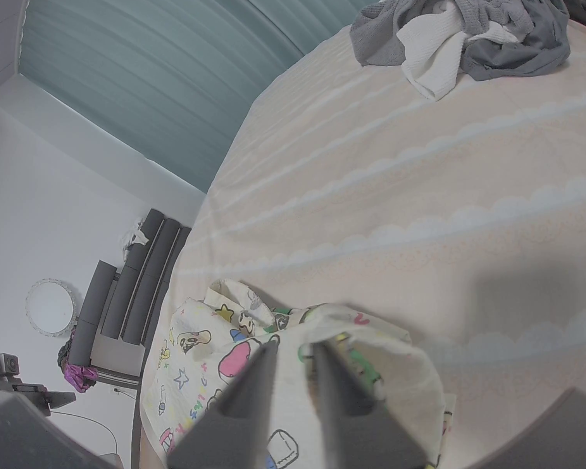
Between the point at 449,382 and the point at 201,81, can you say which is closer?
the point at 449,382

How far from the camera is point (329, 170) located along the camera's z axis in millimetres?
229

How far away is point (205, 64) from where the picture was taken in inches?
40.69

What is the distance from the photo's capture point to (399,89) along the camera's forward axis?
0.209 m

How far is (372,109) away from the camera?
0.228 m

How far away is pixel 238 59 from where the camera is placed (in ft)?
3.355

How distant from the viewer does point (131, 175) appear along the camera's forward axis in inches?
61.64

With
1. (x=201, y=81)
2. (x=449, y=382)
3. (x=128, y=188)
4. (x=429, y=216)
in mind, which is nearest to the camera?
(x=449, y=382)

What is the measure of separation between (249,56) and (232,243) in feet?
4.417

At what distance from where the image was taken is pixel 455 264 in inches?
3.95

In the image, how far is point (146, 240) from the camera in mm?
1563

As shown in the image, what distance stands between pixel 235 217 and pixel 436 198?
1.023 ft

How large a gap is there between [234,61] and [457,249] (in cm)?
154.2

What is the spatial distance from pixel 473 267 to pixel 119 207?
2.234m

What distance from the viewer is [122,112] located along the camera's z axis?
1.241m

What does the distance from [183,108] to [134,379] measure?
243.7 centimetres

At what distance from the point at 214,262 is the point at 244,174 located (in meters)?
0.217

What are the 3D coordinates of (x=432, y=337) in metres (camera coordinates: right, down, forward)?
(0.079, 0.057, 0.091)

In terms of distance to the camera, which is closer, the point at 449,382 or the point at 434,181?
the point at 449,382

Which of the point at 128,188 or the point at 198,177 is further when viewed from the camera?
the point at 198,177

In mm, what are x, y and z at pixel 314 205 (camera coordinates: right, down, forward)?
(24, -32, 218)

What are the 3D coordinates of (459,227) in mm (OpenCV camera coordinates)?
(107, -5, 107)

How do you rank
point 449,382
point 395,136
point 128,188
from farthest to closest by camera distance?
point 128,188
point 395,136
point 449,382
